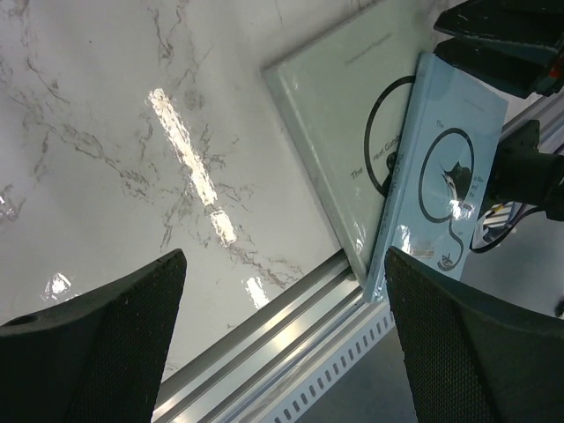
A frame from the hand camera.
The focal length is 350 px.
**Let me know the depth of the spot at pixel x=536, y=293.**
about 65 cm

**Taking 30 cm as the threshold, is the spot at pixel x=523, y=56 beyond it from the camera?**
no

**what depth is the spot at pixel x=359, y=100 at**
about 26 cm

**Range to the spot at pixel x=172, y=152?**
about 21 cm

